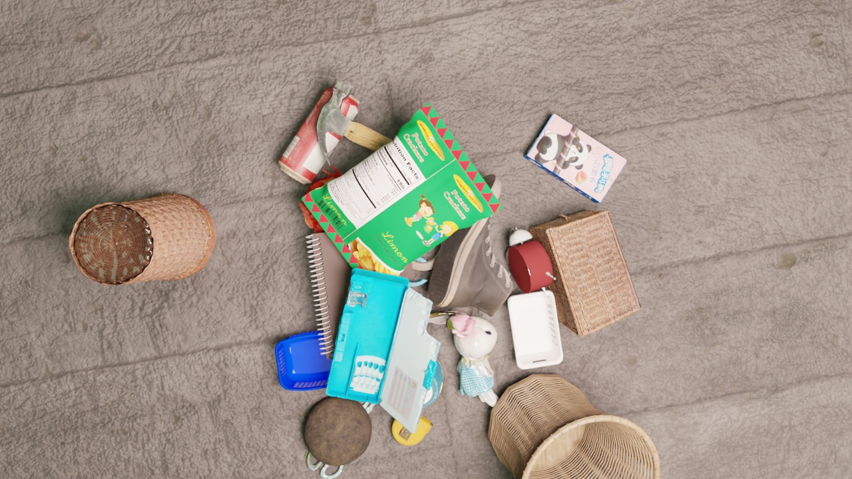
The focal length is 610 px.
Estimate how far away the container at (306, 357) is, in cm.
106.2
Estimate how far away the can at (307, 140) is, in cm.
103.7
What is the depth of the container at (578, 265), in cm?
103.2
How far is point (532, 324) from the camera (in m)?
1.044
